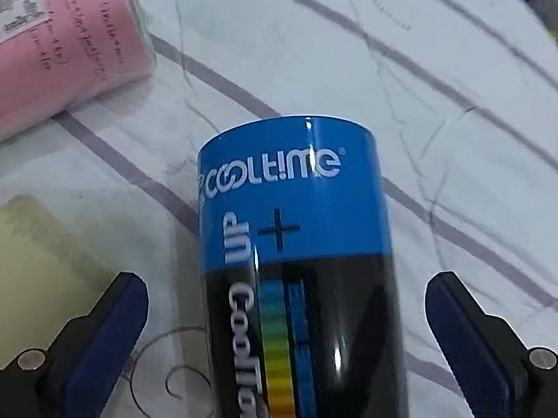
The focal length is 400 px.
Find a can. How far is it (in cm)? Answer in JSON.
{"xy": [305, 340], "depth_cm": 9.6}
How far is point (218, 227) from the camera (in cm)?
11.4
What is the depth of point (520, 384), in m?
0.06
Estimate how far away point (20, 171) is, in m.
0.17
